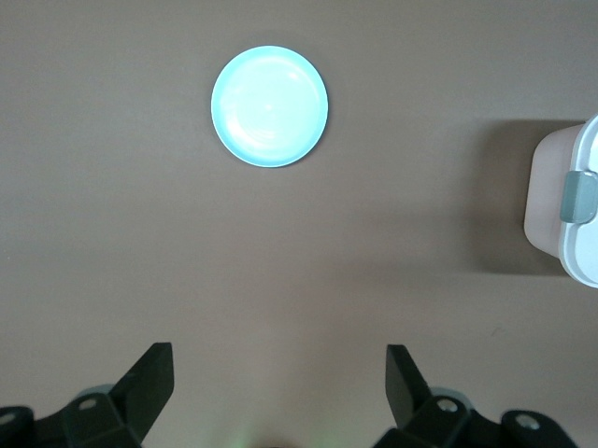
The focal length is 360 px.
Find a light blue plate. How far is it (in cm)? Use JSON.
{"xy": [268, 95], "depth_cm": 57.8}
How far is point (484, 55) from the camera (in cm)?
56.3
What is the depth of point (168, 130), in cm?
59.9
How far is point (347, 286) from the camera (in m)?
0.633
